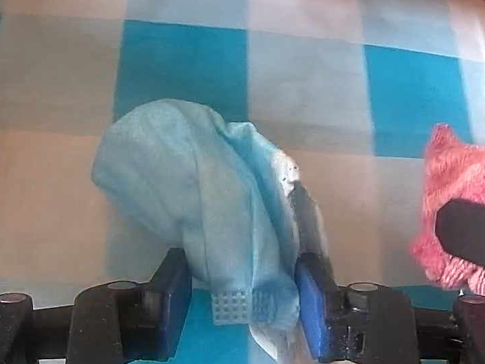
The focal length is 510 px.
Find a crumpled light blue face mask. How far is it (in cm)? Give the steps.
Location: (194, 186)
Edges: (193, 279), (297, 189)
Size in the image = sqrt((297 - 193)^2 + (279 - 189)^2) = 138 px
True size: about 3.9 cm
Distance from the camera = focal length * true size / size in the image = 510 * 3.9 / 138 = 14.4 cm
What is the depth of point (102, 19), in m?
0.208
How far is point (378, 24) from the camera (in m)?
0.236
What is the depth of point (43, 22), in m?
0.202
